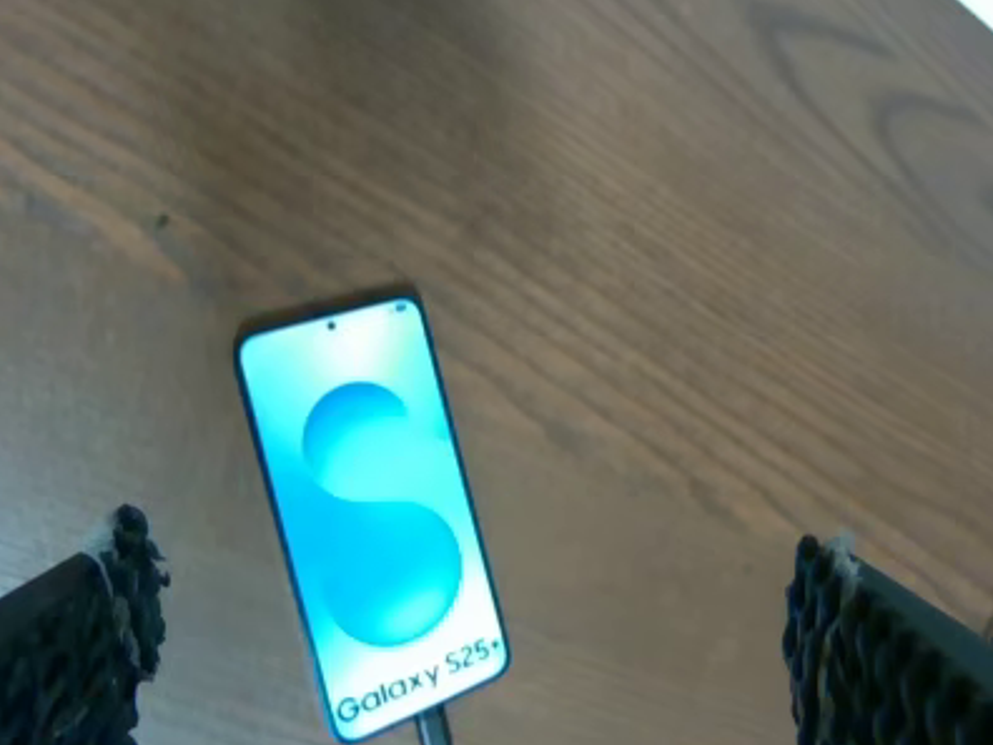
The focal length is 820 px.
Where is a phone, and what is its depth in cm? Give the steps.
Location: (342, 392)
Edges: (280, 536), (468, 489)
Apparent size = √((468 - 280)² + (536 - 489)²) = 194 px
Real size ≈ 7.3 cm
Distance from the camera = focal length × real size / apparent size = 820 × 7.3 / 194 = 30.9 cm
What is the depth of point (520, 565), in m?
0.34
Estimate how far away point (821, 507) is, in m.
0.41
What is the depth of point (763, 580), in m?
0.39
